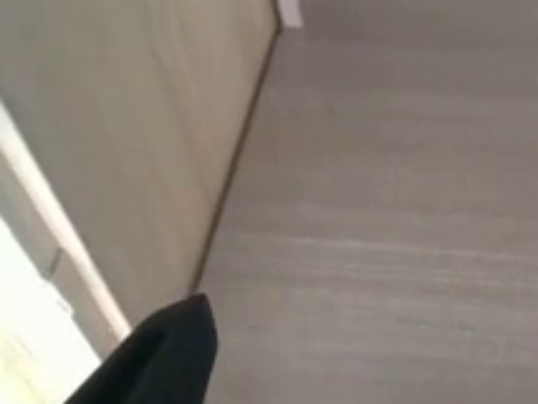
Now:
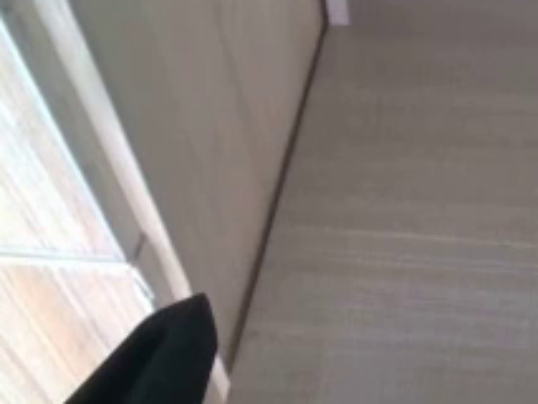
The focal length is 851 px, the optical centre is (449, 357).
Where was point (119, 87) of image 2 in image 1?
[22, 100]
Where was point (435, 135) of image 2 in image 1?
[387, 140]
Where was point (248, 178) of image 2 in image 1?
[188, 186]
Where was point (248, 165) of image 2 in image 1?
[188, 173]
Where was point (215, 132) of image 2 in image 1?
[146, 141]
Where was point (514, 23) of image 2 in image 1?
[472, 26]
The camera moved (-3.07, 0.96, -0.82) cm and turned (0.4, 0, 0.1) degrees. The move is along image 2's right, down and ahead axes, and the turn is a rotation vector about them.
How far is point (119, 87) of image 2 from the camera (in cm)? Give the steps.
Match in image 1: (22, 100)
Lens distortion: small
Corrected for the turn = (22, 100) rotated by (-0.4, 0, -0.1) degrees = (22, 107)
Shift in x = 22 - 119 = -97 px
Pixels from centre = 22 - 449 = -427 px
Depth = (focal length · move right - pixels from centre · move ahead) / shift = (851 · (-3.07) - (-427) · (-0.82)) / (-97) = (-2612.57 - 350.14) / (-97) = -2962.71 / (-97) = 30.5 cm
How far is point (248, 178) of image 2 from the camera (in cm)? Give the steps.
Match in image 1: (188, 186)
Lens distortion: small
Corrected for the turn = (188, 186) rotated by (-0.4, 0, -0.1) degrees = (188, 193)
Shift in x = 188 - 248 = -60 px
Pixels from centre = 188 - 449 = -261 px
Depth = (focal length · move right - pixels from centre · move ahead) / shift = (851 · (-3.07) - (-261) · (-0.82)) / (-60) = (-2612.57 - 214.02) / (-60) = -2826.59 / (-60) = 47.1 cm
